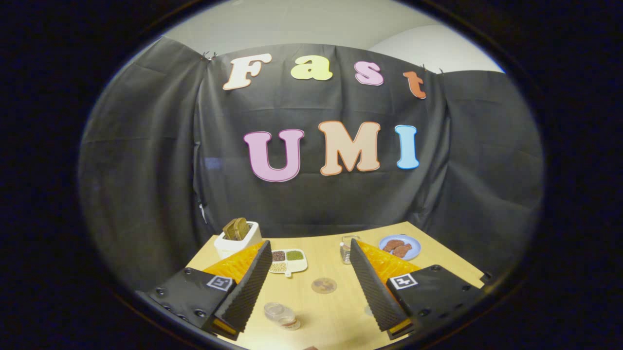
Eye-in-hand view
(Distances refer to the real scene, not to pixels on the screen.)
- distance between pixel x=215, y=226 and pixel x=437, y=224: 61.5 inches
- distance from camera to pixel x=215, y=226: 31.8 inches
- more distant: pixel x=383, y=246 or pixel x=310, y=295: Pixel x=383, y=246
- 3D dist pixel x=319, y=94 to pixel x=211, y=121: 24.7 inches
- pixel x=445, y=177 z distance from camera: 34.8 inches
- more distant of pixel x=211, y=121 / pixel x=437, y=224: Pixel x=437, y=224
- line length pixel x=445, y=177 to pixel x=310, y=295: 46.5 inches
- pixel x=319, y=94 depth (from camera): 28.3 inches
